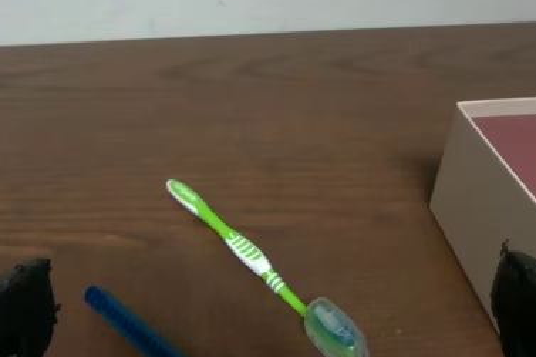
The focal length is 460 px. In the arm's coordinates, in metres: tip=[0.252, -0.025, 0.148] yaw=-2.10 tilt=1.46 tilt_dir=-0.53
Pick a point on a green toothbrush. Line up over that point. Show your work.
Green toothbrush: pixel (333, 330)
Spot straight below the gripper: below the picture
Offset right in the picture: about 0.040 m
Offset up in the picture: about 0.079 m
Picture right, in the arm's axes = (cos(yaw), sin(yaw)) = (cos(-2.10), sin(-2.10)) = (-0.505, -0.863)
Picture up, in the arm's axes = (-sin(yaw), cos(yaw)) = (0.863, -0.505)
Move = offset right * picture right + offset up * picture up = 0.040 * (-0.505, -0.863) + 0.079 * (0.863, -0.505) = (0.048, -0.074) m
Target = tip + move = (0.252, -0.025) + (0.048, -0.074) = (0.300, -0.099) m
Distance to move = sqrt(0.048^2 + (-0.074)^2) = 0.088 m
Lined up already (within 0.02 m)? 0.088 >= 0.02, so no
